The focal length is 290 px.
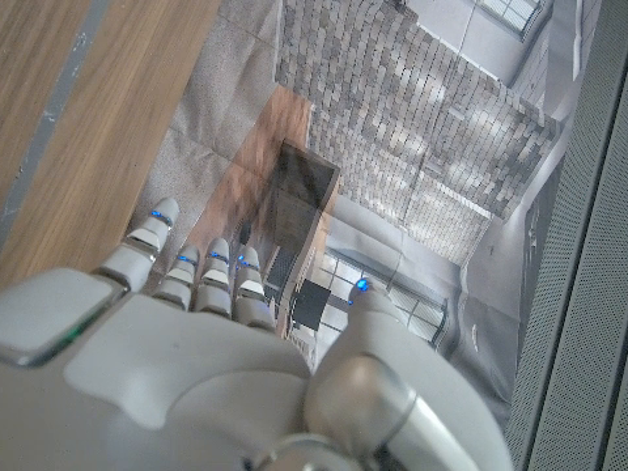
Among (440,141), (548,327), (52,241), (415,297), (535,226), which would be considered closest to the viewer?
(52,241)

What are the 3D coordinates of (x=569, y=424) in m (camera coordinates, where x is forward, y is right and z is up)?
(1.210, 0.917, -0.641)

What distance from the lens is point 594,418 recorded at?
1162mm

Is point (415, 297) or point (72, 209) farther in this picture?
point (415, 297)

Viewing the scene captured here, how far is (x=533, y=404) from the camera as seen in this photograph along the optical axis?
1329 millimetres

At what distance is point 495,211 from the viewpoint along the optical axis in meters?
0.71

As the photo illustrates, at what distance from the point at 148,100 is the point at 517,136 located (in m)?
0.78

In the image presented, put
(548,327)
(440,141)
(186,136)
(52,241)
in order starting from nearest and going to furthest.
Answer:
(52,241) < (186,136) < (440,141) < (548,327)

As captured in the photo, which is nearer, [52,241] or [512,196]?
[52,241]

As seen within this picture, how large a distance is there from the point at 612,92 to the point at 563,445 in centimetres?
143.8

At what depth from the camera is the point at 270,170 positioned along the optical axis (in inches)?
21.14

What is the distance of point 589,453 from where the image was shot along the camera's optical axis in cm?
113.5

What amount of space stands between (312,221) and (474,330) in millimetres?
403

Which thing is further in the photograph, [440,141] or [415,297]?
[440,141]

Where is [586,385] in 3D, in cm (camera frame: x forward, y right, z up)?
(121.7, 97.3, -50.6)

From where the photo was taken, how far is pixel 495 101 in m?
0.74

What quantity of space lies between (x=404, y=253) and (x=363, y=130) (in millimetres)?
243

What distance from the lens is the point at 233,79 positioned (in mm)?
523

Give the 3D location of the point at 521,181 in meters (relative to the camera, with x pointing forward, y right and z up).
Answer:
(0.742, 0.458, 0.113)

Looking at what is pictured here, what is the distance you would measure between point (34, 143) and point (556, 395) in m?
1.70

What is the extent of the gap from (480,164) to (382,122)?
9.67 inches

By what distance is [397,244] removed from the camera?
0.61m

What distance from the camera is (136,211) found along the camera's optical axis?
17.33 inches
